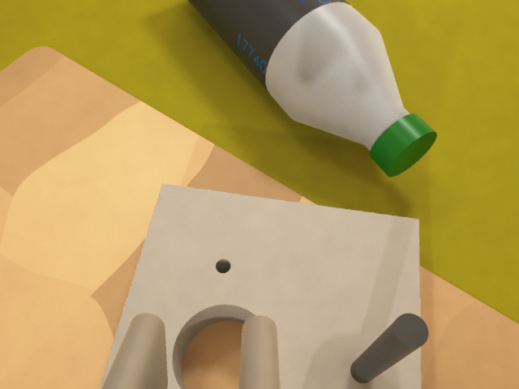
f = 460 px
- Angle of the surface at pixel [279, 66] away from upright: 26 deg
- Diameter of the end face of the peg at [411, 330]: 0.9 centimetres
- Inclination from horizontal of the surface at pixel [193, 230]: 0 deg
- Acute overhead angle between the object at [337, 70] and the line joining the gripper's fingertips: 56 deg
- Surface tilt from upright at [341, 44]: 63 deg
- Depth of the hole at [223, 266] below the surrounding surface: 1.2 centimetres
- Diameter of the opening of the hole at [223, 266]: 0.7 centimetres
